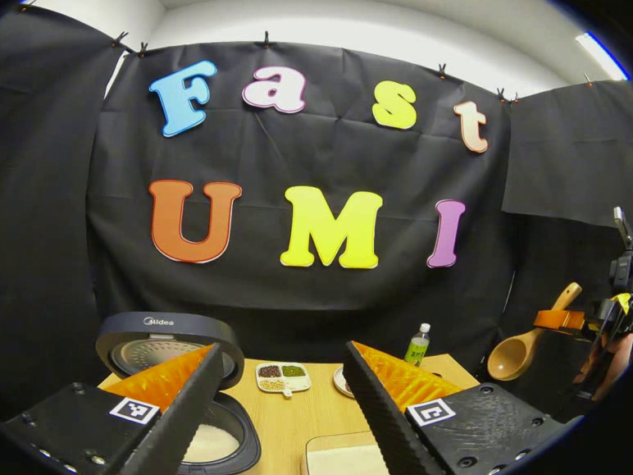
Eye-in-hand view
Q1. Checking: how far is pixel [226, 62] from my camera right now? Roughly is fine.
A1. The camera is 71 cm from pixel [226, 62].

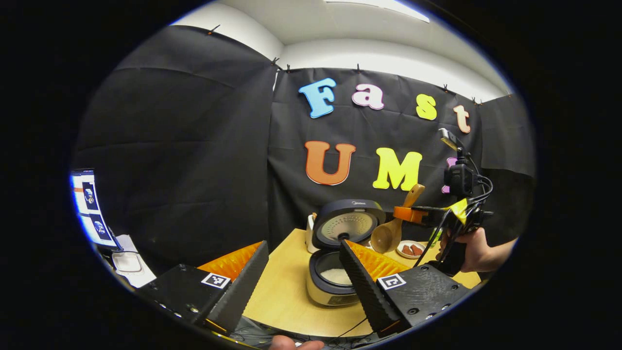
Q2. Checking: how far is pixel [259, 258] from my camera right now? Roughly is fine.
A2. The camera is 11 cm from pixel [259, 258].

